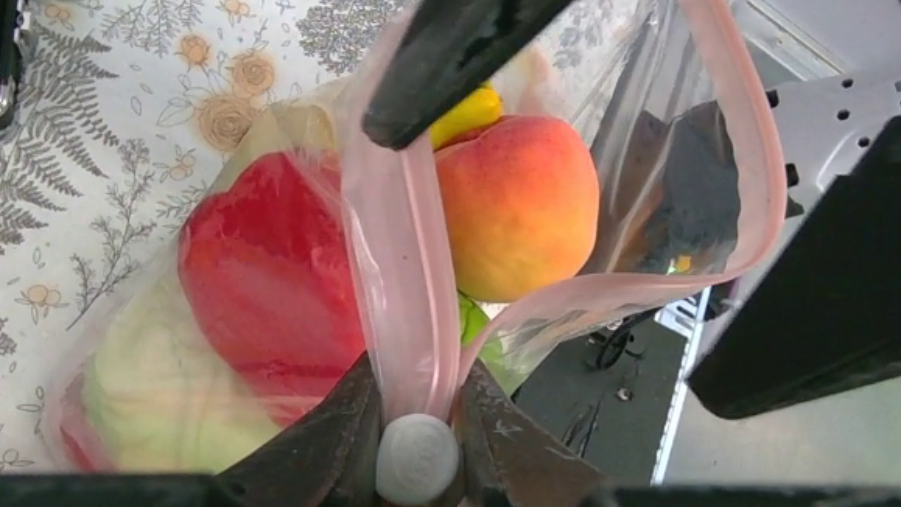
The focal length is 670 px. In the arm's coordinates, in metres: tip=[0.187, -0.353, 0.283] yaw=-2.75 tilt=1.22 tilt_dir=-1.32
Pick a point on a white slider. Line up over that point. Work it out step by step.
White slider: pixel (416, 448)
Where the gripper would land: (259, 446)
Offset right in the picture ≈ -0.014 m (measured parallel to the ground, though from here the point appears right of the landing spot)
Offset up in the picture ≈ -0.020 m
Picture right, in the arm's axes = (cos(yaw), sin(yaw)) = (cos(-2.75), sin(-2.75)) = (-0.924, -0.382)
Picture up, in the arm's axes = (-sin(yaw), cos(yaw)) = (0.382, -0.924)
Move = offset right · picture right + offset up · picture up = -0.014 · (-0.924, -0.382) + (-0.020) · (0.382, -0.924) = (0.005, 0.024) m
New position = tip + move = (0.187, -0.353) + (0.005, 0.024) = (0.192, -0.329) m
Length of the move = √(0.005² + 0.024²) = 0.025 m
Lined up to begin with (within 0.02 m)? 0.025 ≥ 0.02, so no
